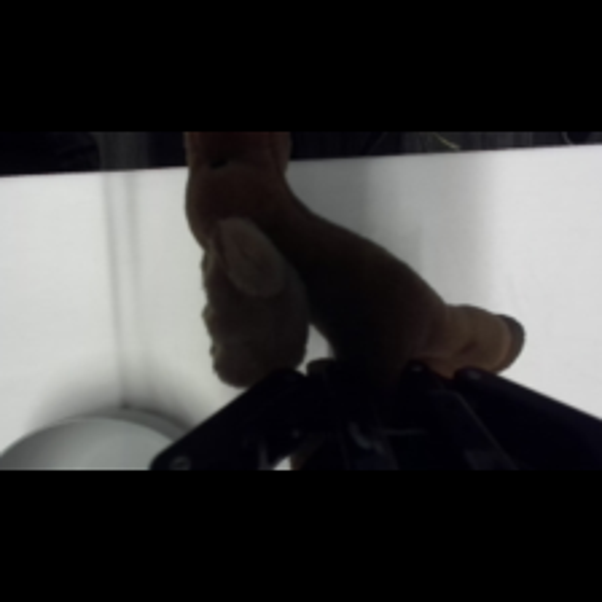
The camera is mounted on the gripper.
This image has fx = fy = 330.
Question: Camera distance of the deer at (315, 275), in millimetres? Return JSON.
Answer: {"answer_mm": 115}

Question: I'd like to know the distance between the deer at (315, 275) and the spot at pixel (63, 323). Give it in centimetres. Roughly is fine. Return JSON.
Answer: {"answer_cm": 26}

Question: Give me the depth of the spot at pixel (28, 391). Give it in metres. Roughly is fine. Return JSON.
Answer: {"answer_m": 0.27}

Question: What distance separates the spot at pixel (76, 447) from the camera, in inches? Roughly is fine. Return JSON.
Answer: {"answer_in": 11}

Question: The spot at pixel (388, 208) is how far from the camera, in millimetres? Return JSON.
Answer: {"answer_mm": 285}

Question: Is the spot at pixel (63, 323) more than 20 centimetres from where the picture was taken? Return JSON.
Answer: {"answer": true}

